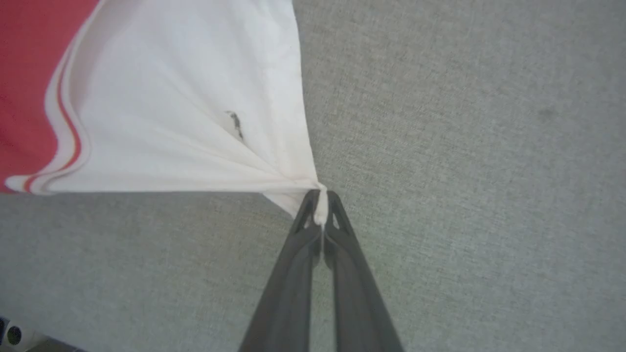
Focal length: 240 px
In camera coordinates, the spot at (262, 83) has a depth of 4.8 inches.
The z-distance from the camera to the spot at (566, 283) is 5.0 inches.
The distance from the camera to the spot at (365, 43) is 4.8 inches.
The camera depth at the spot at (555, 339) is 4.9 inches.
The real-world distance between the spot at (365, 43) and the spot at (530, 79) is approximately 3.7 inches.
The camera depth at the spot at (530, 79) is 5.1 inches.
The camera depth at the spot at (514, 29) is 5.2 inches.
